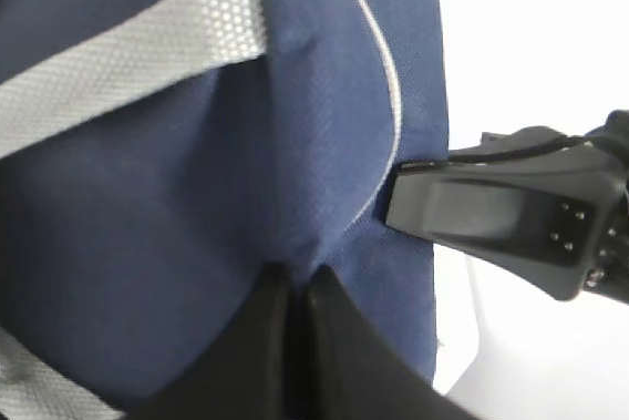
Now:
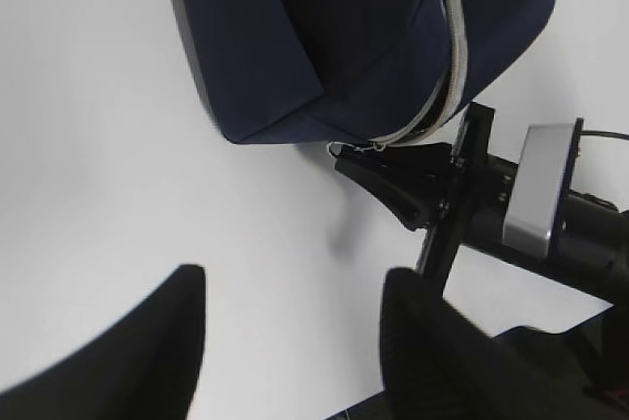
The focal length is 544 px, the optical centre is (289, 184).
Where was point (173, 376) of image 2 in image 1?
on the gripper
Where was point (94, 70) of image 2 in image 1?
out of view
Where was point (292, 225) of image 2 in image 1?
out of view
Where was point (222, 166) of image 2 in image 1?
out of view
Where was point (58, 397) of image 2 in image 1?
on the gripper
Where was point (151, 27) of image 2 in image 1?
out of view
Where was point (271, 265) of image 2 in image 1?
out of view
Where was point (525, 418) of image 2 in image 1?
on the gripper
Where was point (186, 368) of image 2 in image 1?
on the gripper
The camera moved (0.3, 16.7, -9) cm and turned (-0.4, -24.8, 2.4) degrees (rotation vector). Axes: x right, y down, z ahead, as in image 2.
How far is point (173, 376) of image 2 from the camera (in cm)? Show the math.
In image 1: it moves with the camera, so can't triangulate
Depth ≈ 9.2 cm
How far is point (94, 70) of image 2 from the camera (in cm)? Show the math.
In image 1: out of view, so can't triangulate
Depth ≈ 37.7 cm
